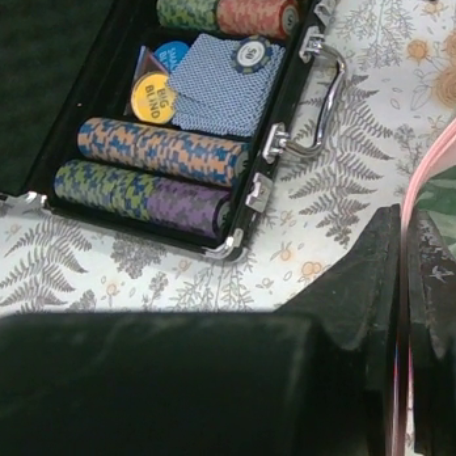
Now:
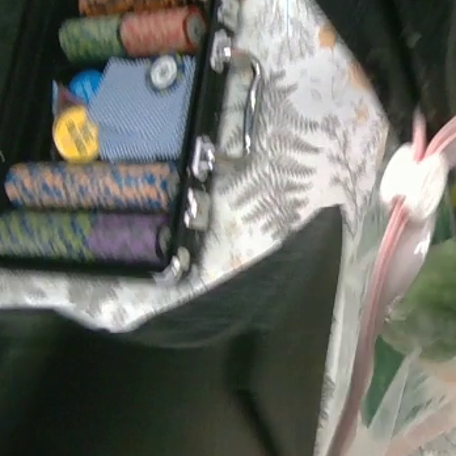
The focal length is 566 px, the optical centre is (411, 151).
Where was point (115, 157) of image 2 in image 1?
[188, 127]
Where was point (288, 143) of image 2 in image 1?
[359, 145]
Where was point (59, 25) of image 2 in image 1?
out of view
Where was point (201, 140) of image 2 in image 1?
[276, 126]
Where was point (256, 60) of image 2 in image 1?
[341, 60]
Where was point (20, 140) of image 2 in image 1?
[99, 94]
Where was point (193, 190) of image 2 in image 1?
[259, 172]
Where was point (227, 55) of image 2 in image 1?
[316, 48]
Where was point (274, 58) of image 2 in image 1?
[359, 61]
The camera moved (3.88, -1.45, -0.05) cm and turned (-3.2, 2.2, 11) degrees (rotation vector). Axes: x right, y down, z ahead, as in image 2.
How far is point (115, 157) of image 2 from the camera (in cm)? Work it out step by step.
Match in image 1: (188, 127)
Lens distortion: small
Without the rotation = (188, 127) rotated by (3.2, -2.2, -11) degrees = (159, 141)
Disparity in x = 159 - 115 = 44 px
Pixels from centre = 159 - 411 = -252 px
Depth = (focal length * move right - pixels from centre * move ahead) / disparity = (566 * 3.88 - (-252) * (-0.05)) / 44 = (2196.08 - 12.6) / 44 = 2183.48 / 44 = 49.6 cm
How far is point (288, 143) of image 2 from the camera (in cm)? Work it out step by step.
Match in image 1: (359, 145)
Lens distortion: small
Without the rotation = (359, 145) rotated by (3.2, -2.2, -11) degrees = (334, 126)
Disparity in x = 334 - 288 = 46 px
Pixels from centre = 334 - 411 = -77 px
Depth = (focal length * move right - pixels from centre * move ahead) / disparity = (566 * 3.88 - (-77) * (-0.05)) / 46 = (2196.08 - 3.85) / 46 = 2192.23 / 46 = 47.7 cm
